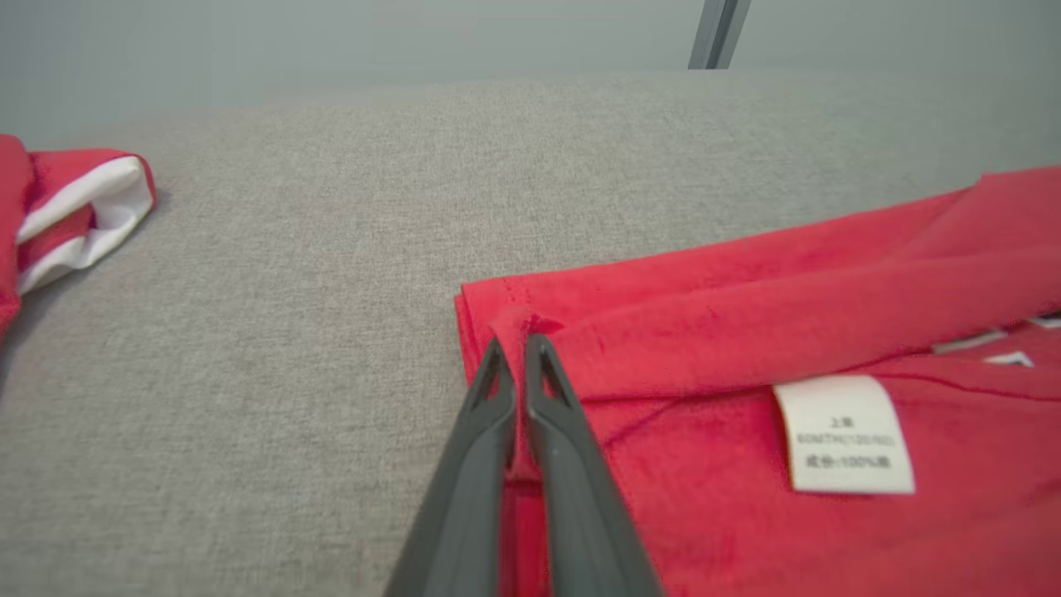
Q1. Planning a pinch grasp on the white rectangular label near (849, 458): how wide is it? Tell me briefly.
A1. I'd put it at 1.1 in.

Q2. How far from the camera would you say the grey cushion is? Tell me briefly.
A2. The depth is 4.7 in.

